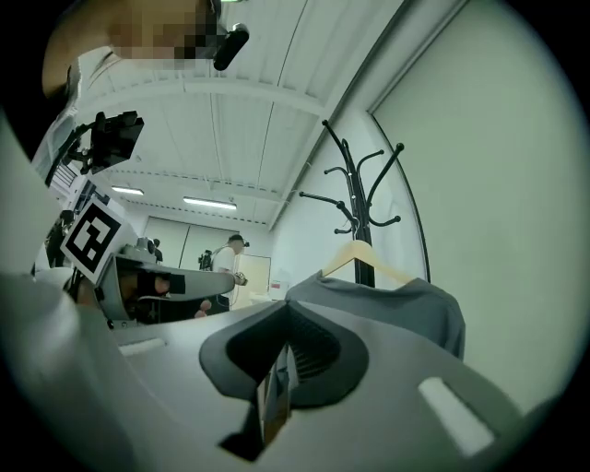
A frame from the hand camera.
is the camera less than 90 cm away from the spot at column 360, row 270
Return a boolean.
true
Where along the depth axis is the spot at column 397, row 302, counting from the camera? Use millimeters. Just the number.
228
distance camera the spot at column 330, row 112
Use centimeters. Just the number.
116.8
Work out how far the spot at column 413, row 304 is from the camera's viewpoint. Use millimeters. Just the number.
208
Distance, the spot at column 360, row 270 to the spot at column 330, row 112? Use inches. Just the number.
63.3
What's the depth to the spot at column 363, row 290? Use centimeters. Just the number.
27.9
